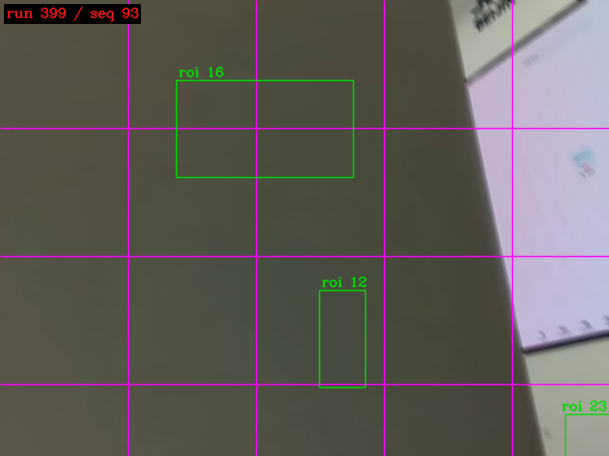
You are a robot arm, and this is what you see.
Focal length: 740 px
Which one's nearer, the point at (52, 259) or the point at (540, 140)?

the point at (52, 259)

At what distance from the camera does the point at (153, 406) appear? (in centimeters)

about 41.2 cm

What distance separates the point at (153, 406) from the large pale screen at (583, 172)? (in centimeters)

about 500.4 cm

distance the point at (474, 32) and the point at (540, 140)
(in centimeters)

about 110.1 cm

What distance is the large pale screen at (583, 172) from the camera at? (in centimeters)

about 499.5 cm

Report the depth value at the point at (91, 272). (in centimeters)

about 41.3 cm

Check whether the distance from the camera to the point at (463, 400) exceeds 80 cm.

no

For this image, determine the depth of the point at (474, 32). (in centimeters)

about 578.1 cm

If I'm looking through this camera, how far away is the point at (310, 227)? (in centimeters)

about 49.9 cm

